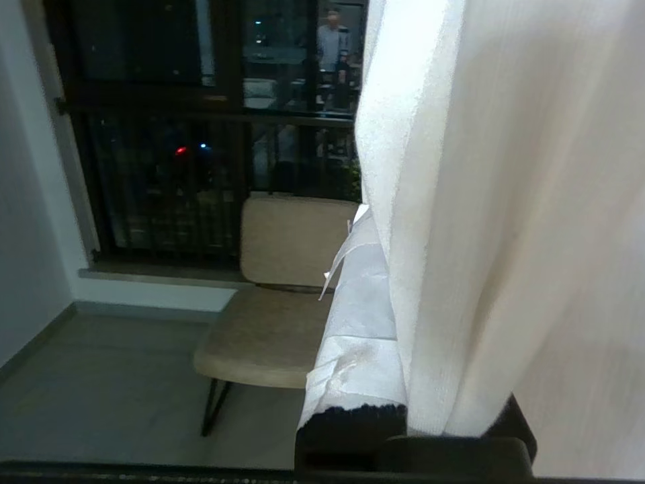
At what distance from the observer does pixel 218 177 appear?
6.433 ft

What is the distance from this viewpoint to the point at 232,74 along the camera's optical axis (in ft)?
5.761

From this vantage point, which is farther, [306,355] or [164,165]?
[164,165]

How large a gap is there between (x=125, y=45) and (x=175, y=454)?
155.9cm

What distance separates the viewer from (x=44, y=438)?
5.264 ft

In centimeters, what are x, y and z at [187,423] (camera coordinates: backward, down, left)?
(-163.7, 67.9, 50.0)

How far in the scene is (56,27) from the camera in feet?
5.756

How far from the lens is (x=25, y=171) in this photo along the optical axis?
186.1 cm

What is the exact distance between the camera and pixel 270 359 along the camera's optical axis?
57.45 inches

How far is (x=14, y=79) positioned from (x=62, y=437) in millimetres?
1356

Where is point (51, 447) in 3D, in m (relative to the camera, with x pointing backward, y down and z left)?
(-1.570, 0.720, 0.944)

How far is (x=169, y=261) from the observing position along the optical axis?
2.189 metres

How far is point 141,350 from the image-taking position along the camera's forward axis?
6.461 ft

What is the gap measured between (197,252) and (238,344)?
2.560 feet

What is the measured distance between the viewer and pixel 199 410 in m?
1.678

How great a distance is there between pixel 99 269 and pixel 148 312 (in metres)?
0.312

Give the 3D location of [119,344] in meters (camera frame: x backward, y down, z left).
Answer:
(-2.007, 0.464, 0.905)

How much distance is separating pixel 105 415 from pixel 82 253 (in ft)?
2.616

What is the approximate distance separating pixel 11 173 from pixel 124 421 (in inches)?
42.17
